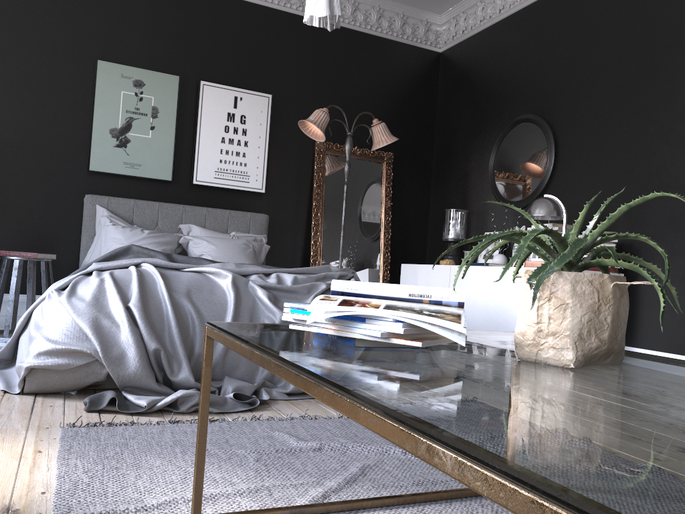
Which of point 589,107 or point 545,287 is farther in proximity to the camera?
point 589,107

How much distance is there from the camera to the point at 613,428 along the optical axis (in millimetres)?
682

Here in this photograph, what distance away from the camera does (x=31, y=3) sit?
17.8 ft

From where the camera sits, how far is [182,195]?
19.8 ft

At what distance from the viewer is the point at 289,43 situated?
647 centimetres

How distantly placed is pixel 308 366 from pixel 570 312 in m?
0.55

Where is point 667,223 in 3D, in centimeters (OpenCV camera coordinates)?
(239, -33, 436)

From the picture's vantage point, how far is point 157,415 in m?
2.77

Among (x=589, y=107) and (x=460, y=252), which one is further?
(x=460, y=252)

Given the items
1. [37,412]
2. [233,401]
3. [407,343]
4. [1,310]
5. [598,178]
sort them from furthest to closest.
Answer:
[1,310]
[598,178]
[233,401]
[37,412]
[407,343]

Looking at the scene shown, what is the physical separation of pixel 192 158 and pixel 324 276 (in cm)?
281

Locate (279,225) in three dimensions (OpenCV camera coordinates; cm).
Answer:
(-68, -47, 646)

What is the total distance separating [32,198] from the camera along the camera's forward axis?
546 centimetres

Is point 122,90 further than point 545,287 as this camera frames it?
Yes

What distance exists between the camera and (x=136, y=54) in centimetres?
581

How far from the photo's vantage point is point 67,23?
5.54 m

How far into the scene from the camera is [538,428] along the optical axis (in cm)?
66

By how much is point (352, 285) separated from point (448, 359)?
1.11 feet

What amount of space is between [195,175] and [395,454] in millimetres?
4358

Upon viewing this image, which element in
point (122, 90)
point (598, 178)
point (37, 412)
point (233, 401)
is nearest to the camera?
point (37, 412)

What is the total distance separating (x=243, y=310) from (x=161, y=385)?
26.3 inches

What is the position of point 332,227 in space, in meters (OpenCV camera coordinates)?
(-0.11, -0.46, 6.61)

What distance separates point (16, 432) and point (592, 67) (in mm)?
5004
